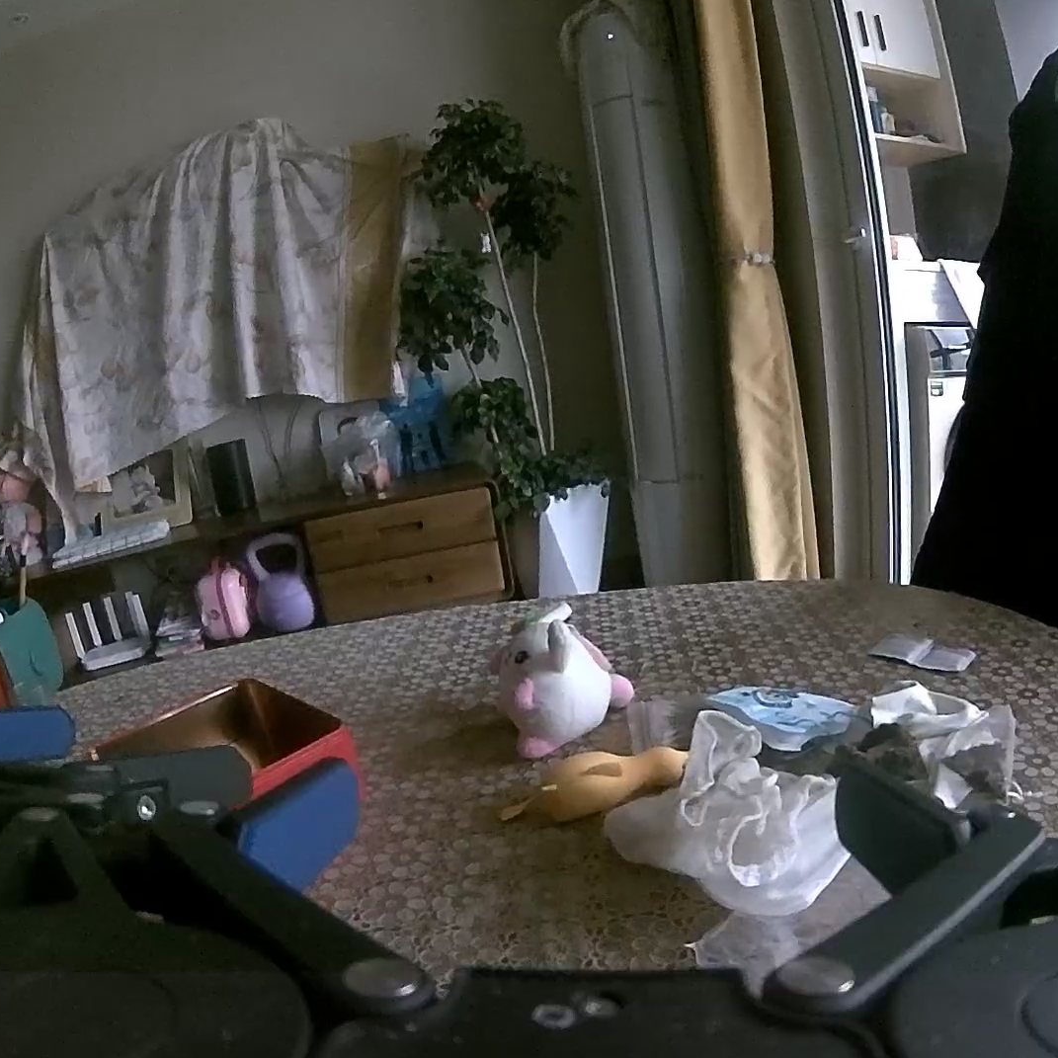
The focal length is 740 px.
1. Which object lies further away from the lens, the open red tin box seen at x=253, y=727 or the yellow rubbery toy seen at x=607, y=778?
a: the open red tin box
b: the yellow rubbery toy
a
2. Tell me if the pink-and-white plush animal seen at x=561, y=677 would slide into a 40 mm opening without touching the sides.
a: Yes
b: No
b
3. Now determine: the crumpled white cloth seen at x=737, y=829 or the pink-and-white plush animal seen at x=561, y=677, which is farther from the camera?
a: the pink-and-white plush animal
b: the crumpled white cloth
a
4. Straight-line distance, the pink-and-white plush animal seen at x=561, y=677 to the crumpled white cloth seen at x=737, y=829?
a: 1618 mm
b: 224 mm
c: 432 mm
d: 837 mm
b
